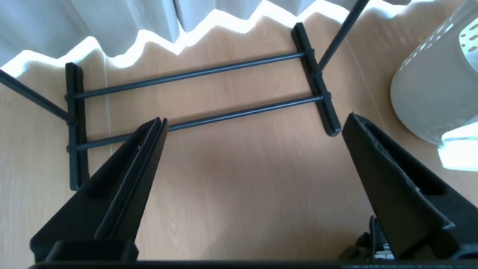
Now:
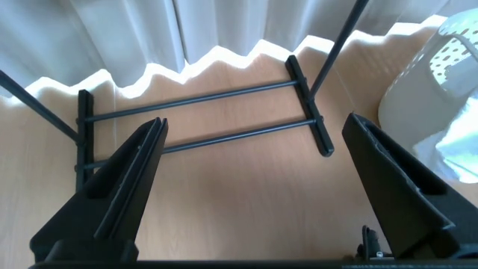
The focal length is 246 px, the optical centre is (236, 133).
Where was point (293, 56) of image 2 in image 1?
[300, 24]
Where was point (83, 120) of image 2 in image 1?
[72, 97]
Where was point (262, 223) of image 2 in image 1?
[264, 205]
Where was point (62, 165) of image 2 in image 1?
[54, 145]
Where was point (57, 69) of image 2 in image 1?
[38, 38]
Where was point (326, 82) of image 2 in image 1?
[336, 54]
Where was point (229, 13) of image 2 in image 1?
out of view
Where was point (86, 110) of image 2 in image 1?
[75, 86]
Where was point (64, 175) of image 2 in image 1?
[57, 156]
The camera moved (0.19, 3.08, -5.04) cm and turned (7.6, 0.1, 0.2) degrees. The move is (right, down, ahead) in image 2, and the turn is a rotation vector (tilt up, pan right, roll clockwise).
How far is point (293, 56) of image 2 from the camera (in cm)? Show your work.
Same point in image 1: (300, 24)
Lens distortion: small
With the camera's turn undone = (300, 24) rotated by (-7.6, -0.1, -0.2) degrees = (296, 61)
Shift in y = 61 - 56 = 5 px, too small to triangulate
Depth ≈ 93.4 cm
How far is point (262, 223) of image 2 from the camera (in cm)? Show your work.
Same point in image 1: (264, 205)
Lens distortion: small
With the camera's turn undone = (264, 205) rotated by (-7.6, -0.1, -0.2) degrees = (265, 242)
Shift in y = 242 - 223 = 19 px
Pixels from centre = 242 - 133 = 109 px
Depth = (focal length * move down - pixels from centre * move ahead) / shift = (246 * 3.08 - 109 * (-5.04)) / 19 = (757.68 - (-549.36)) / 19 = 1307.04 / 19 = 68.8 cm
